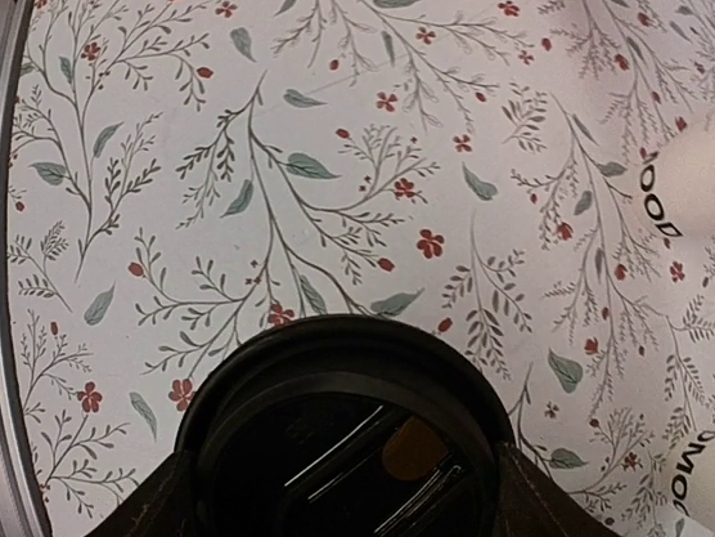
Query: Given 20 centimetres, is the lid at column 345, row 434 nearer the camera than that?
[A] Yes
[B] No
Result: A
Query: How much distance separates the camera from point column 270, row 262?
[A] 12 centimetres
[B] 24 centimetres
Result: B
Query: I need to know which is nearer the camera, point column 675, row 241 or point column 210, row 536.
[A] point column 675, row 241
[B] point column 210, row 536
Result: B
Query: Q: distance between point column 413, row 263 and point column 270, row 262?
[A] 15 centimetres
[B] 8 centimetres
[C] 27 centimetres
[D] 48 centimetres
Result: B
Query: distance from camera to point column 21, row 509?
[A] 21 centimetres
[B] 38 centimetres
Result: A
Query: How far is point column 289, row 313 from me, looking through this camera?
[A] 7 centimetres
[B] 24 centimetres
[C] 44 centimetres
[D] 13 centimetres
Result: B
